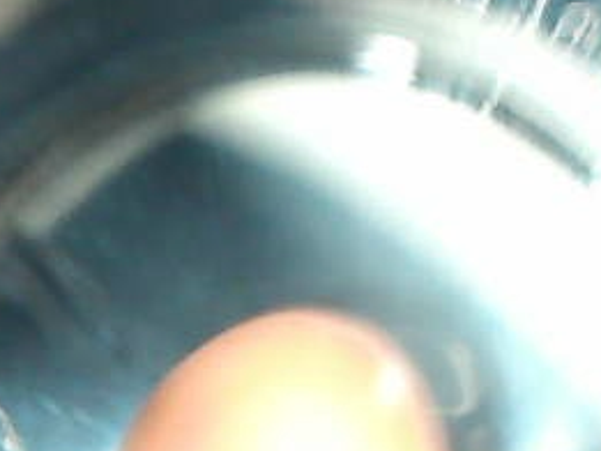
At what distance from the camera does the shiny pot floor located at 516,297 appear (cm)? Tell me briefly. 17.0 cm.
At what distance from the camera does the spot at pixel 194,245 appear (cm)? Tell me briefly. 17.3 cm.
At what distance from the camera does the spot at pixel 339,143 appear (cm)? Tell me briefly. 17.3 cm.
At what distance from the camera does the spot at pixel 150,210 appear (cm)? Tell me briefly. 17.3 cm.
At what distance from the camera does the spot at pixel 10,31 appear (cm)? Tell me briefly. 15.7 cm.
